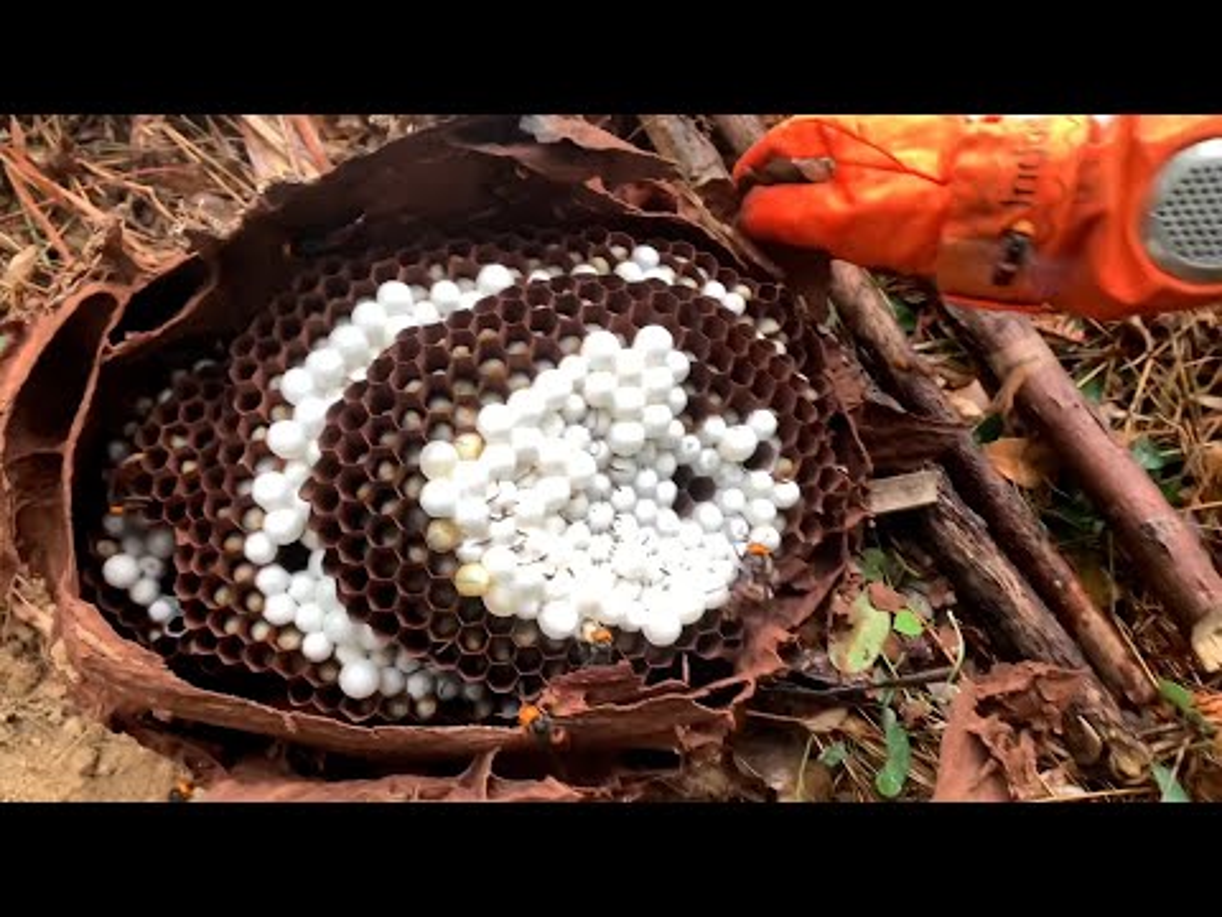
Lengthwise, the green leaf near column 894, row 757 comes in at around 3.8 centimetres.
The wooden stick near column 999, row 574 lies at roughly 99.1 centimetres from the camera.
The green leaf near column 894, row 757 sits 94.4 centimetres from the camera.
